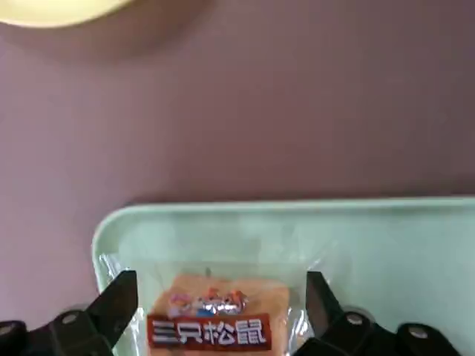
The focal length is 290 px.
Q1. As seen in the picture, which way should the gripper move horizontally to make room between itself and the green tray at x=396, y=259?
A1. left

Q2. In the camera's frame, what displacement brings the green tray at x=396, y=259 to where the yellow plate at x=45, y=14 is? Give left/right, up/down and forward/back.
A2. 19.1 centimetres to the left, then 13.1 centimetres up, then 2.5 centimetres back

